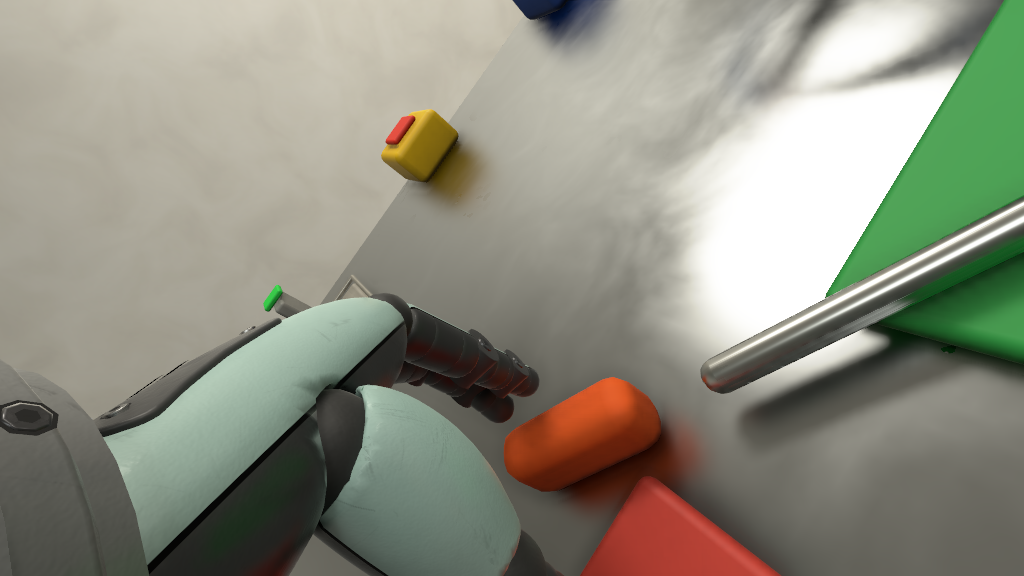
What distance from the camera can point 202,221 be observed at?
266.8 centimetres

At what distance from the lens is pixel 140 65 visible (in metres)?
2.390

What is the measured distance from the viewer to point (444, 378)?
0.169 m

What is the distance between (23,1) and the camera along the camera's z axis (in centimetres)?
215.1

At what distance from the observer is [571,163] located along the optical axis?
0.303m

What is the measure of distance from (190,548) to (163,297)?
319.7cm

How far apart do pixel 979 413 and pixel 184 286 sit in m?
3.201

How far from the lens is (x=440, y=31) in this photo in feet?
9.931

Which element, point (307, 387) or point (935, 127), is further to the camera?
point (935, 127)

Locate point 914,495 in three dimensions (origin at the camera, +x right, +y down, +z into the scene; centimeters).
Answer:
(9.3, 4.8, 11.5)

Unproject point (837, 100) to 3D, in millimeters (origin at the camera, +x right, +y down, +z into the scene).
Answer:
(123, -71, 188)

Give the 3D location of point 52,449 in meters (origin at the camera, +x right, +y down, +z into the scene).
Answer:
(-0.037, 0.013, 0.040)

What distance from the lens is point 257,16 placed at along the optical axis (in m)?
2.566

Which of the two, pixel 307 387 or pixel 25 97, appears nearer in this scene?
pixel 307 387

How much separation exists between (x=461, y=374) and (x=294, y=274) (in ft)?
10.149

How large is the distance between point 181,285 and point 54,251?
1.760 ft

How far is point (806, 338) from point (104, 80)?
123.51 inches

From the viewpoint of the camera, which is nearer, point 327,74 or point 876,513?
point 876,513

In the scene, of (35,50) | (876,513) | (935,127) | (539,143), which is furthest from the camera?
(35,50)

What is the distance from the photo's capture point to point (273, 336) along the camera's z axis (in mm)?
82

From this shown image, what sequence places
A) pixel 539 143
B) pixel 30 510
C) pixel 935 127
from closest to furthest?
1. pixel 30 510
2. pixel 935 127
3. pixel 539 143

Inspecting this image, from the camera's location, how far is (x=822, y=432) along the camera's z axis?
13.4cm

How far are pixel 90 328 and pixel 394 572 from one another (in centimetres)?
327.3
